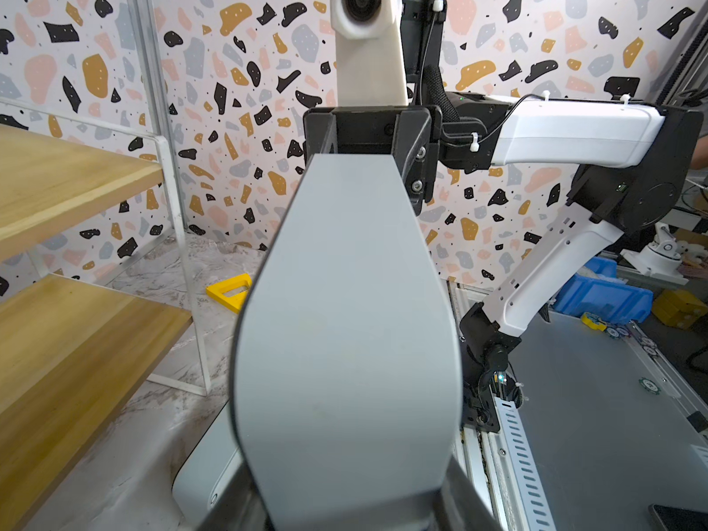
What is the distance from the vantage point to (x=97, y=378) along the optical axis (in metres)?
0.28

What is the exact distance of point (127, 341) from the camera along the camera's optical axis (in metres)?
0.32

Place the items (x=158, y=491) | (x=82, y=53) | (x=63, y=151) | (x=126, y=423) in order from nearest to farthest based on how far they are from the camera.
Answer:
(x=63, y=151), (x=158, y=491), (x=126, y=423), (x=82, y=53)

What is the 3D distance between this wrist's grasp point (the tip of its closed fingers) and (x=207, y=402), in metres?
0.44

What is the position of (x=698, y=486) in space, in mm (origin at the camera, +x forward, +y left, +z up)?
(490, -573, -343)

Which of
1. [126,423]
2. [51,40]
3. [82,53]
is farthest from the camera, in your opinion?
[82,53]

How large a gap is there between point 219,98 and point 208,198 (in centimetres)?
23.8

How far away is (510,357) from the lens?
64.6 centimetres

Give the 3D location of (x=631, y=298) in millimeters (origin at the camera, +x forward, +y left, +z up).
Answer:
(771, -711, -80)

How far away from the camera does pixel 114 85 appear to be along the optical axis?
1.863ft

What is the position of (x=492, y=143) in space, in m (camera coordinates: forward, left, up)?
(0.300, -0.137, 0.113)

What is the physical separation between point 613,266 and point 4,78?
1268mm

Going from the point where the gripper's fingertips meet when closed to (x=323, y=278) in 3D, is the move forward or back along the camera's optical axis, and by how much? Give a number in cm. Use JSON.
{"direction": "back", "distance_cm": 3.1}

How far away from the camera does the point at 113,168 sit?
244mm

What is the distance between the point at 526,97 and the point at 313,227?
1.106 ft

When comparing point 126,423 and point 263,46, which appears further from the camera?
point 263,46

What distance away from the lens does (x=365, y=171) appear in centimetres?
11.2

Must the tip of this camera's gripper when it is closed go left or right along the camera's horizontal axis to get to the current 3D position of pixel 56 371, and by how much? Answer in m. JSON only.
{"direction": "left", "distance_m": 0.283}

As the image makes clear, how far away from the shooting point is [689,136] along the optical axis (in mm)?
320

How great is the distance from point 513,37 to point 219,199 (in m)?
0.72

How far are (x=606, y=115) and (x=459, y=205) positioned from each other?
0.40 metres

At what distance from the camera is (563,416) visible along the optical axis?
551 mm

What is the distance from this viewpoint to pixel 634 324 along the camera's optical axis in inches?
32.46

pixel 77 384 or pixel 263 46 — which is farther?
pixel 263 46

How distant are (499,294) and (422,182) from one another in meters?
0.35

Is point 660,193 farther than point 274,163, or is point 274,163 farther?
point 274,163

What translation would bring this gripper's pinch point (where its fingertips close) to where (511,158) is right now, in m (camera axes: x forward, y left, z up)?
(0.224, -0.166, 0.158)
